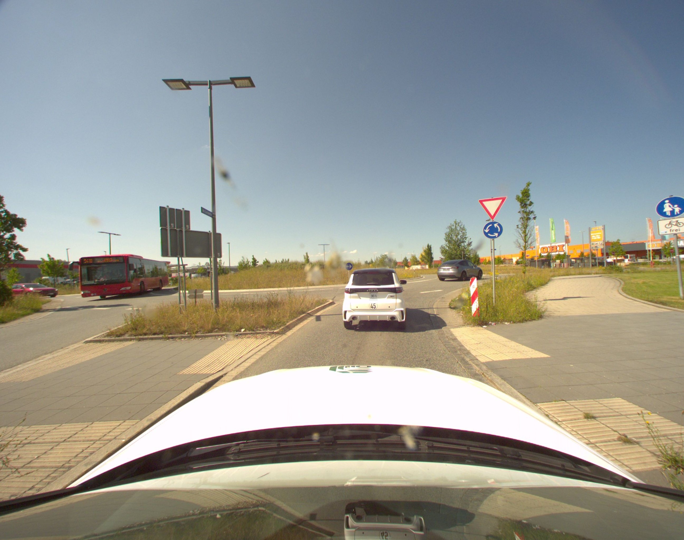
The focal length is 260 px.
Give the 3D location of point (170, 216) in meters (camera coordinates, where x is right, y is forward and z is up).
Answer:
(-5.55, 8.04, 1.61)

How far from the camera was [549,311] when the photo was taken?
23.4ft

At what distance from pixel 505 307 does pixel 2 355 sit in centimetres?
1133

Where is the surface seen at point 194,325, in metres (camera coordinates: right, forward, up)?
(-3.75, 6.28, -1.38)

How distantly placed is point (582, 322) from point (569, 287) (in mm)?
7562

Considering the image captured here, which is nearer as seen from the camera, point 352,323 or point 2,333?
point 352,323

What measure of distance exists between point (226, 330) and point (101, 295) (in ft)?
60.8

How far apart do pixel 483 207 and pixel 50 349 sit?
39.3 ft

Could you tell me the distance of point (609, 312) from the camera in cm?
647

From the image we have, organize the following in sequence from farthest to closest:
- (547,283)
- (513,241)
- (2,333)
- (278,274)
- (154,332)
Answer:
1. (278,274)
2. (513,241)
3. (547,283)
4. (2,333)
5. (154,332)

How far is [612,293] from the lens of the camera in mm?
9189

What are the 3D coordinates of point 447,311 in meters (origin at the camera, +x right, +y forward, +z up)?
(3.15, 8.01, -1.34)

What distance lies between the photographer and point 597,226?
141 ft

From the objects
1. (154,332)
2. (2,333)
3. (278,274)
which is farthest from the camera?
(278,274)

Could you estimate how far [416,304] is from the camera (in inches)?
364

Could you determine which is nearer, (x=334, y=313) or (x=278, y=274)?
(x=334, y=313)

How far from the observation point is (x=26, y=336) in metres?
7.06

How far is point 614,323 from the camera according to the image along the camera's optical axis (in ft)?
17.9

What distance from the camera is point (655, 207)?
7.47 metres

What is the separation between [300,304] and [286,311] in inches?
40.1

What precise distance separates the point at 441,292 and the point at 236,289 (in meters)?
13.7

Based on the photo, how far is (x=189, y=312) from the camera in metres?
7.31

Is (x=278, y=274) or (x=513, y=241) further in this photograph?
(x=278, y=274)
